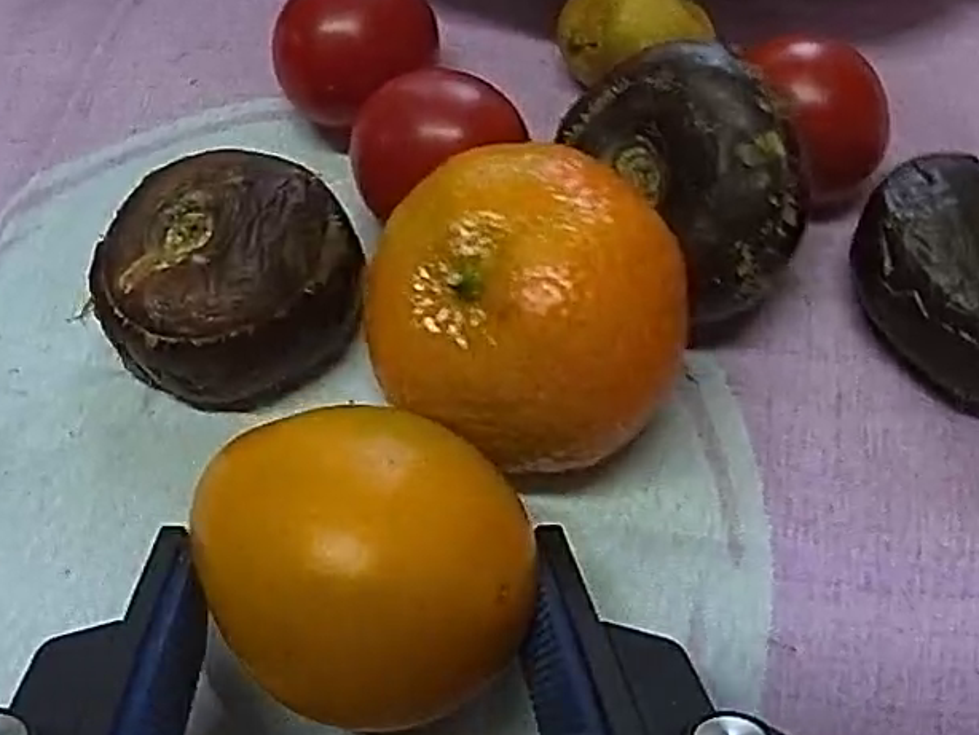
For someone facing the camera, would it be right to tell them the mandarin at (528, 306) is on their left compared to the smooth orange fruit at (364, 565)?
yes
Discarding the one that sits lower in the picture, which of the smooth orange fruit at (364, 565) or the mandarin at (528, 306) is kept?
the mandarin
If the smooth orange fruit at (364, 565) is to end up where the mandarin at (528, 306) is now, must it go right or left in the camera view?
right
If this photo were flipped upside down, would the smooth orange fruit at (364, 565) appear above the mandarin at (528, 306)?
yes
